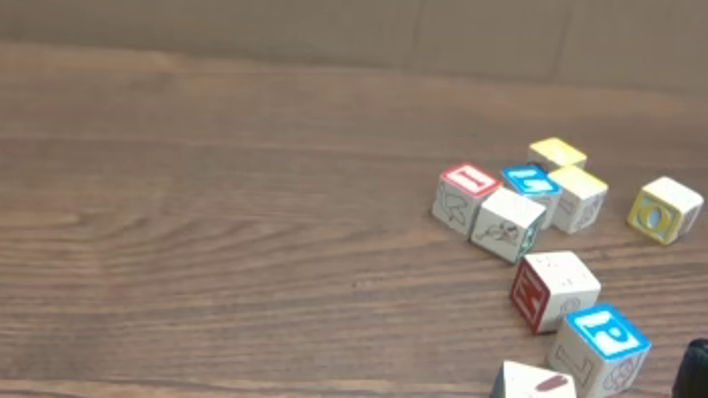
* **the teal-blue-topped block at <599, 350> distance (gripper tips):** 24.6 cm
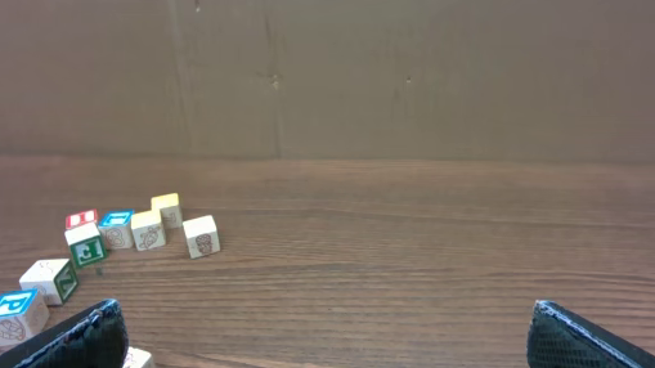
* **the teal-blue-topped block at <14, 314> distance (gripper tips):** 34.7 cm
